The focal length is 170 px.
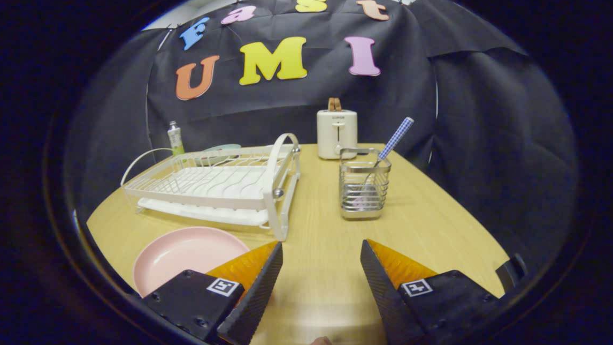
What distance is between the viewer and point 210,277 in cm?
6.5

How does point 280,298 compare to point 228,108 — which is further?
point 228,108

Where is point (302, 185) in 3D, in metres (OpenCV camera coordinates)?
(-0.009, 0.033, 0.397)

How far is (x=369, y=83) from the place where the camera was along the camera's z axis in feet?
2.276

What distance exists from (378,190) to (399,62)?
34.32 inches

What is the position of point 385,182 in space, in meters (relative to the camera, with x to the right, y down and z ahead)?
(0.114, 0.017, 0.232)

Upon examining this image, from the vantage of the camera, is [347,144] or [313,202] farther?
[347,144]

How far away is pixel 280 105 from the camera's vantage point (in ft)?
2.477

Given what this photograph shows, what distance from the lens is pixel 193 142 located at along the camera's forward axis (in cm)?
81.7

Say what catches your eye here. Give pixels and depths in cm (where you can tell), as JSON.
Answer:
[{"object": "basket", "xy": [363, 190], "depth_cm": 24.8}, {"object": "plate", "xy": [186, 254]}, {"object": "spoon", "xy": [393, 140]}]

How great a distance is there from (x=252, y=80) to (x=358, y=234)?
0.860m

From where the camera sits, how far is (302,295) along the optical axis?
5.25 inches

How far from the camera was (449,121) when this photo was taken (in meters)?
0.597

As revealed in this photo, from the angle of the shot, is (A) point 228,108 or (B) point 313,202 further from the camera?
(A) point 228,108

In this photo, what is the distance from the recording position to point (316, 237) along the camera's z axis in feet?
0.741

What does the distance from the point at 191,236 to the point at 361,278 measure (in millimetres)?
246

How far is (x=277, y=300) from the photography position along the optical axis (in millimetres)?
127

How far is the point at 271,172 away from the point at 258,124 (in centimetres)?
66.4
